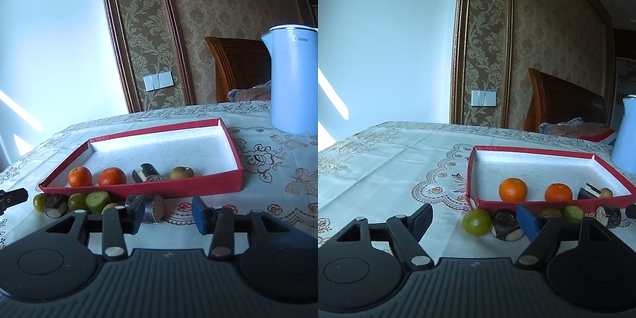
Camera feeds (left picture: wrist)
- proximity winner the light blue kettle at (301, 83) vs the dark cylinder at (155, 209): The dark cylinder
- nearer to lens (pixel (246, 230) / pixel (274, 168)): Pixel (246, 230)
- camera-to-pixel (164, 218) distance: 8.0 in
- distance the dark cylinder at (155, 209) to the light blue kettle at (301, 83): 13.9 in
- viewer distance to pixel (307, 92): 9.9 in
